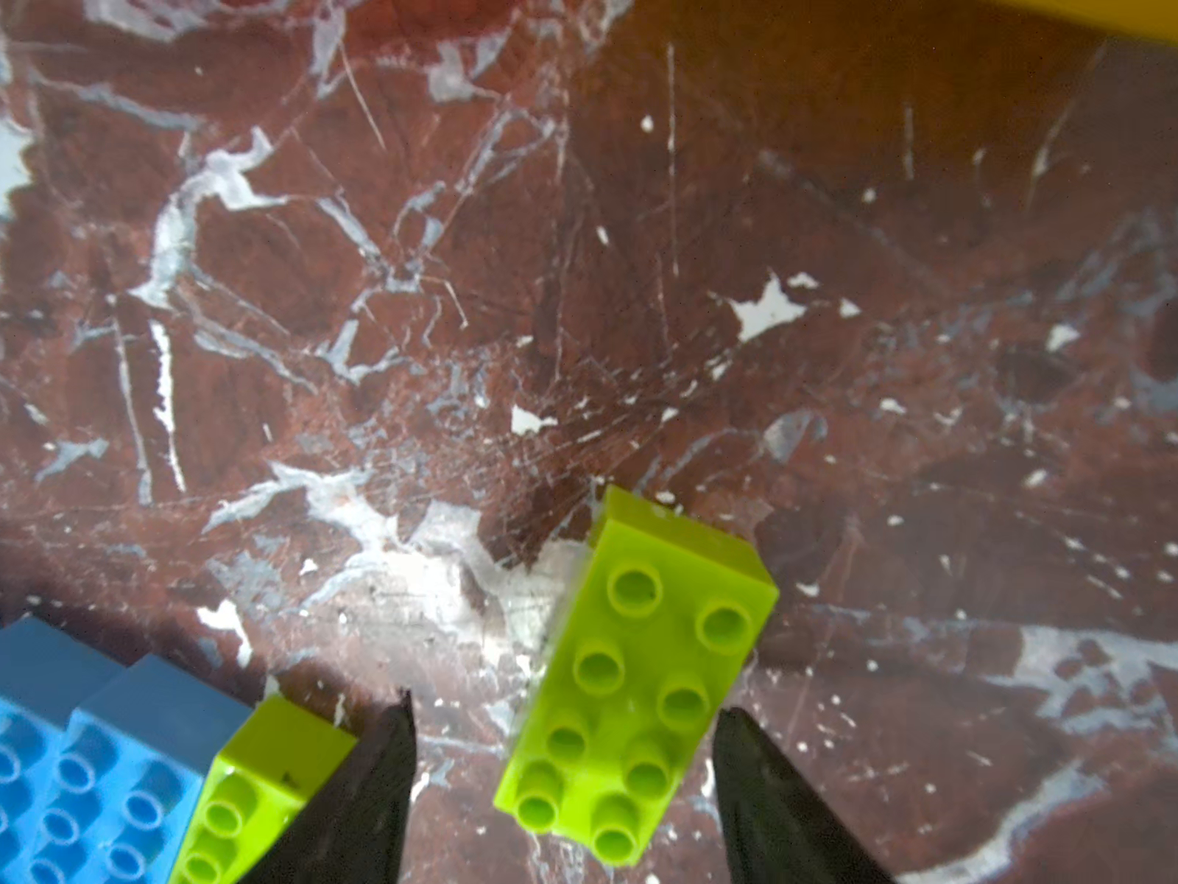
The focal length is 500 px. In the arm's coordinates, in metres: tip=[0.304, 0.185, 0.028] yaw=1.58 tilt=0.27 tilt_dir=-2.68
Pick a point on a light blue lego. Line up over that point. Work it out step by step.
Light blue lego: pixel (146, 734)
Going straight down, the gripper lands at: (552, 730)
Gap right in the picture ≈ -0.092 m
Gap up in the picture ≈ -0.013 m
Picture right, in the arm's axes = (cos(yaw), sin(yaw)) = (cos(1.58), sin(1.58)) = (-0.009, 1.000)
Picture up, in the arm's axes = (-sin(yaw), cos(yaw)) = (-1.000, -0.009)
Move = gap right × picture right + gap up × picture up = -0.092 × (-0.009, 1.000) + (-0.013) × (-1.000, -0.009) = (0.014, -0.092) m
Target = tip + move = (0.304, 0.185) + (0.014, -0.092) = (0.318, 0.093) m
Distance to move = √(0.014² + (-0.092)²) = 0.093 m
Lined up already (within 0.02 m)? 0.093 ≥ 0.02, so no
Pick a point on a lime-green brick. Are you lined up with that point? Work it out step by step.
Lime-green brick: pixel (672, 605)
Going straight down, the gripper lands at: (552, 730)
Gap right in the picture ≈ 0.021 m
Gap up in the picture ≈ 0.026 m
Picture right, in the arm's axes = (cos(yaw), sin(yaw)) = (cos(1.58), sin(1.58)) = (-0.009, 1.000)
Picture up, in the arm's axes = (-sin(yaw), cos(yaw)) = (-1.000, -0.009)
Move = gap right × picture right + gap up × picture up = 0.021 × (-0.009, 1.000) + 0.026 × (-1.000, -0.009) = (-0.026, 0.021) m
Target = tip + move = (0.304, 0.185) + (-0.026, 0.021) = (0.278, 0.206) m
Distance to move = √((-0.026)² + 0.021²) = 0.033 m
Lined up (within 0.02 m)? 0.033 ≥ 0.02, so no
